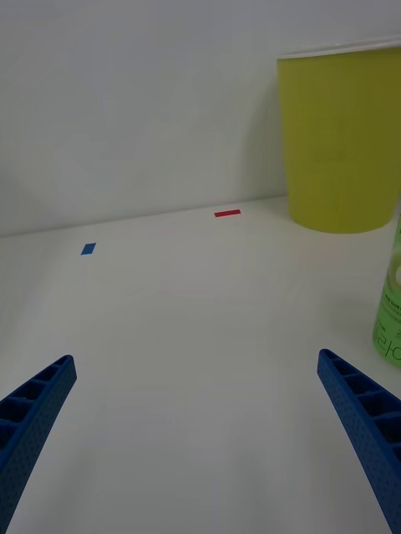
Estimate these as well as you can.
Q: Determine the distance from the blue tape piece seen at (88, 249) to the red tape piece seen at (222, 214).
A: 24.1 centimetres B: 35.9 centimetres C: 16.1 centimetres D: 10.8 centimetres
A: A: 24.1 centimetres
